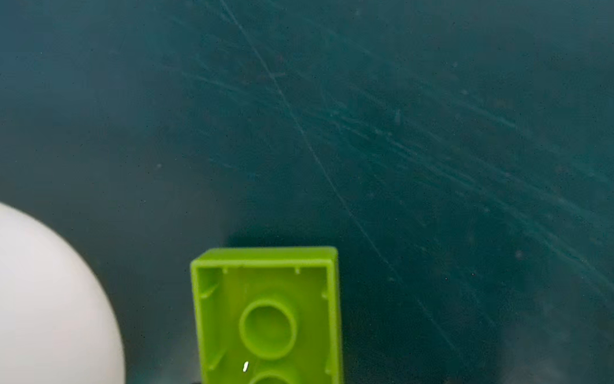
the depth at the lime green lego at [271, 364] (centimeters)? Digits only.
8.5

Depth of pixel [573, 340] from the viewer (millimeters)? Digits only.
88

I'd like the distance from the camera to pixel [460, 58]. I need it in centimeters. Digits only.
8.2

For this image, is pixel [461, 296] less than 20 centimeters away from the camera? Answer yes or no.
Yes.

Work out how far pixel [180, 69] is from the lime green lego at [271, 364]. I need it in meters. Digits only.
0.067

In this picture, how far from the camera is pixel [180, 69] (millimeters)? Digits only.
94

